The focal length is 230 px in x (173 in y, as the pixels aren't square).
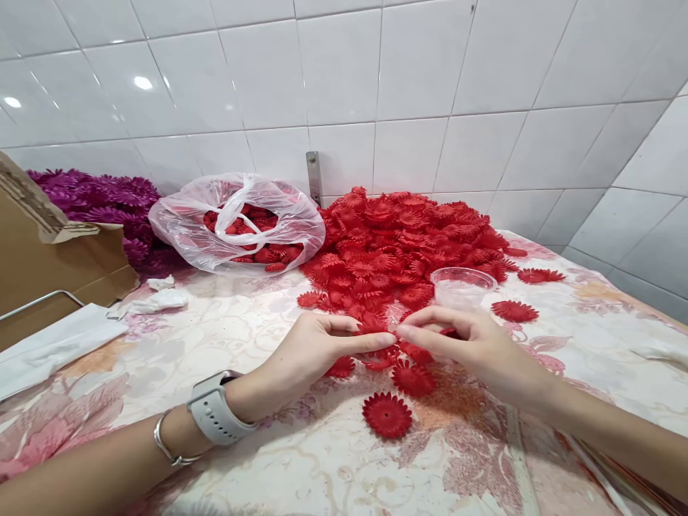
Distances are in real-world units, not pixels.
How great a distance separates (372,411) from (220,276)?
0.365 meters

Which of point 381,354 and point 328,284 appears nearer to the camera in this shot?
point 381,354

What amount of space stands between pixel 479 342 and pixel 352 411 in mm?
134

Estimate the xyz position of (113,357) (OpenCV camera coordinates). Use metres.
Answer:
(-0.274, 0.157, 0.250)

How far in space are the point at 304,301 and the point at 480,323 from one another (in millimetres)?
226

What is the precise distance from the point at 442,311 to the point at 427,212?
27.2cm

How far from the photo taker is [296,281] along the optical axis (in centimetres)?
39.2

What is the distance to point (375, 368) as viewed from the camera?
236 mm

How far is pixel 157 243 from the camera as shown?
45.0cm

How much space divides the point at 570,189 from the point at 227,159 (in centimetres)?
83.9

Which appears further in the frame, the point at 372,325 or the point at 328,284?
the point at 328,284

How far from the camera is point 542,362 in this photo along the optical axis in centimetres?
24.6

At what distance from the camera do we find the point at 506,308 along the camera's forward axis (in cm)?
31.0

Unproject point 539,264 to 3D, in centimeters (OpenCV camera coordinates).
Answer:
(35.2, 1.6, 43.6)

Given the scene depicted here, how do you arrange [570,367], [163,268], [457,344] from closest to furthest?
[457,344] → [570,367] → [163,268]

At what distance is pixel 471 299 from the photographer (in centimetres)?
28.2

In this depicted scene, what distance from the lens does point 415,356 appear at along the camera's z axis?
0.243 metres

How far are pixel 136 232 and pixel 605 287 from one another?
2.650 feet

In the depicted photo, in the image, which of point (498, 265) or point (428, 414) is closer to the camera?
point (428, 414)

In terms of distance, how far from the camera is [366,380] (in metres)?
0.226

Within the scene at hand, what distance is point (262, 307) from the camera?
33.0 centimetres

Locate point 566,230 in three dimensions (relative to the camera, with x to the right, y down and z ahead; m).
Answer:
(0.595, -0.097, 0.655)

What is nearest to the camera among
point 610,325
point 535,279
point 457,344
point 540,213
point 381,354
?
point 457,344
